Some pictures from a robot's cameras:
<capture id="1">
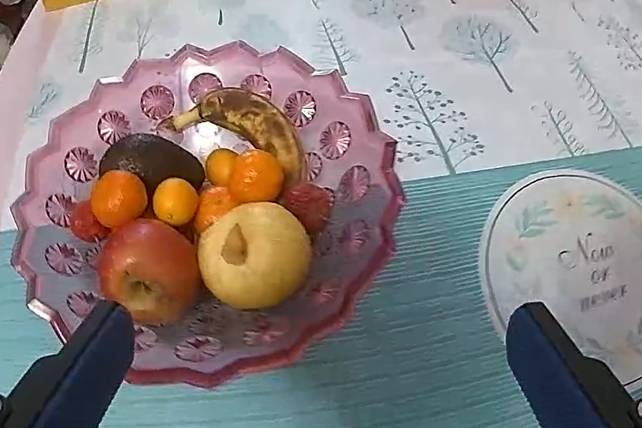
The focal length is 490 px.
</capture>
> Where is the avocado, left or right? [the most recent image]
Left
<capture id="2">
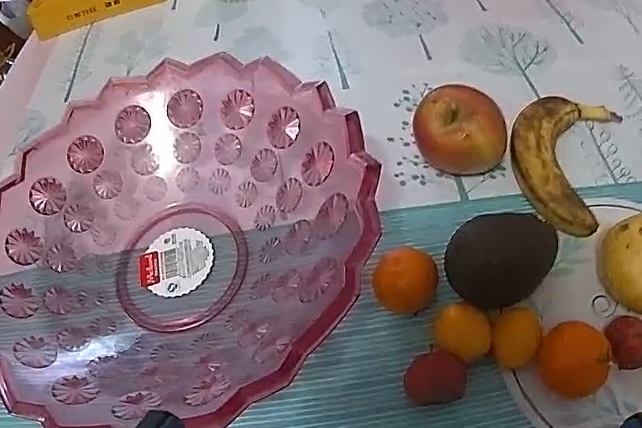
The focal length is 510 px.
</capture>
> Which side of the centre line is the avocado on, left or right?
Right
